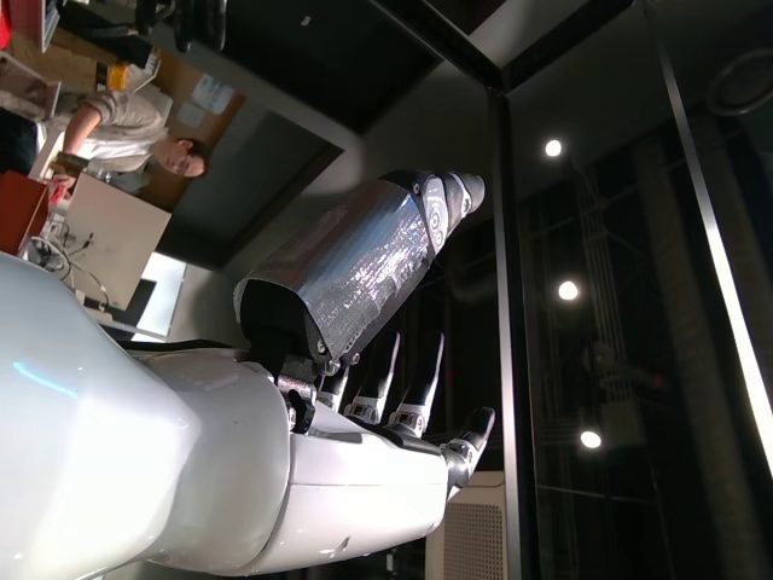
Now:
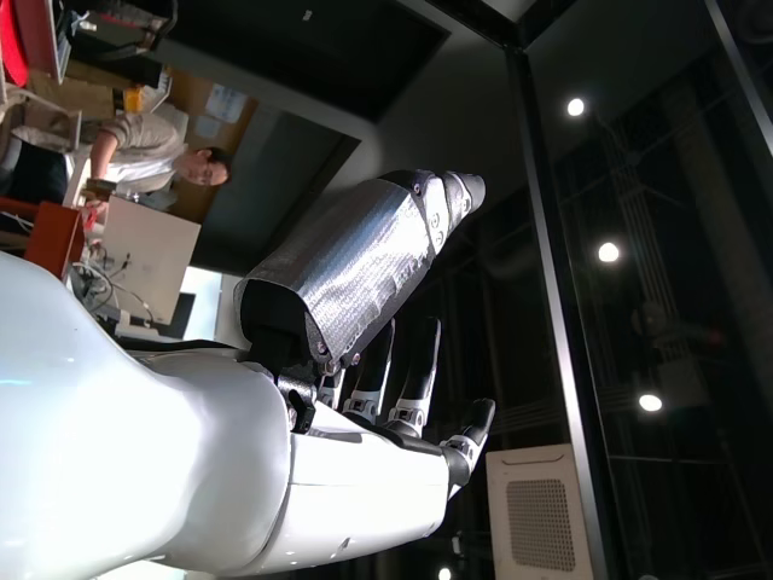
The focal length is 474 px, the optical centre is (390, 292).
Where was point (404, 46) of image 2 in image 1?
[397, 66]
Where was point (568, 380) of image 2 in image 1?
[508, 410]
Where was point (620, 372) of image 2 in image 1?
[566, 407]
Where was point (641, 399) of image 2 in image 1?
[583, 435]
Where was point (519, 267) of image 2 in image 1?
[484, 294]
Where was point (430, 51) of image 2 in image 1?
[422, 74]
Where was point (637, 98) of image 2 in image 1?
[610, 148]
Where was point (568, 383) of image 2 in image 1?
[508, 413]
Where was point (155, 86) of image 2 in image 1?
[142, 66]
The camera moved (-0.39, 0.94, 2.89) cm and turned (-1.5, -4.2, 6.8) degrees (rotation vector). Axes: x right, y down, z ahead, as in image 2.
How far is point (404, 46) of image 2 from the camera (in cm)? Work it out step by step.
Same point in image 1: (397, 66)
Lens distortion: small
Without the rotation = (397, 66) rotated by (1.5, 4.2, -6.8) degrees = (404, 49)
Parallax in y = 49 - 46 = 3 px, too small to triangulate
Depth by eye ≈ 338.3 cm
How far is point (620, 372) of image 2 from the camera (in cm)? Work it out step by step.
Same point in image 1: (566, 407)
Lens distortion: small
Without the rotation = (566, 407) rotated by (1.5, 4.2, -6.8) degrees = (618, 373)
Parallax in x = 618 - 620 = -2 px, too small to triangulate
Depth by eye ≈ 328.0 cm
